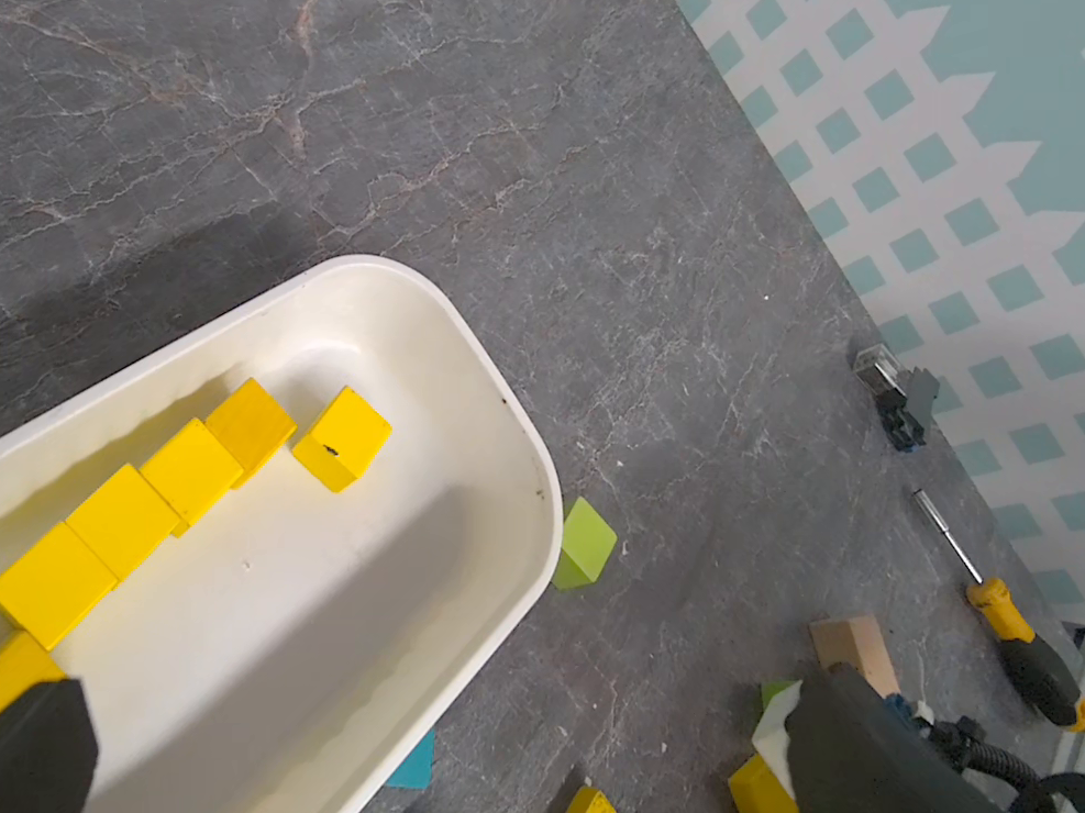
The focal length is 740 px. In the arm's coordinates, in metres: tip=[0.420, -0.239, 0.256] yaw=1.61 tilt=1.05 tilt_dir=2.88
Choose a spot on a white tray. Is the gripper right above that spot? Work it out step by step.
White tray: pixel (297, 634)
Where the gripper would land: (144, 742)
Gap right in the picture ≈ 0.057 m
Gap up in the picture ≈ 0.038 m
Picture right, in the arm's axes = (cos(yaw), sin(yaw)) = (cos(1.61), sin(1.61)) = (-0.039, 0.999)
Picture up, in the arm's axes = (-sin(yaw), cos(yaw)) = (-0.999, -0.039)
Move = gap right * picture right + gap up * picture up = 0.057 * (-0.039, 0.999) + 0.038 * (-0.999, -0.039) = (-0.040, 0.055) m
Goal = tip + move = (0.420, -0.239) + (-0.040, 0.055) = (0.380, -0.184) m
Distance to move = sqrt((-0.040)^2 + 0.055^2) = 0.068 m
Lined up (within 0.02 m)? 0.068 >= 0.02, so no
